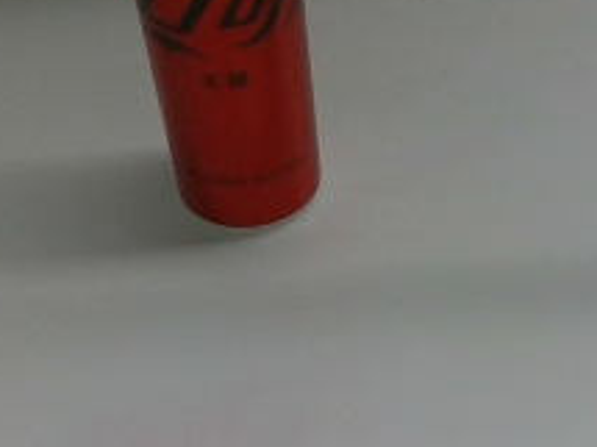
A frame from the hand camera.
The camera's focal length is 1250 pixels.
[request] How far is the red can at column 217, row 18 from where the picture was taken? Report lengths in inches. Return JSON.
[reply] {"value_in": 16.4}
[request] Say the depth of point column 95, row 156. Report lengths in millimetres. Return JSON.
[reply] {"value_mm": 532}
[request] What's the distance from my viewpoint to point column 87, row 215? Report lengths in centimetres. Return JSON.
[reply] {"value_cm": 50.6}
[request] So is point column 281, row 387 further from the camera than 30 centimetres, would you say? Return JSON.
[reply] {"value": true}
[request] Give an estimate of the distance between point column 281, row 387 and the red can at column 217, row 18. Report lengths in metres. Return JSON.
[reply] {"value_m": 0.126}
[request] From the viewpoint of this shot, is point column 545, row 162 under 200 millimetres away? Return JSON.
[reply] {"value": false}
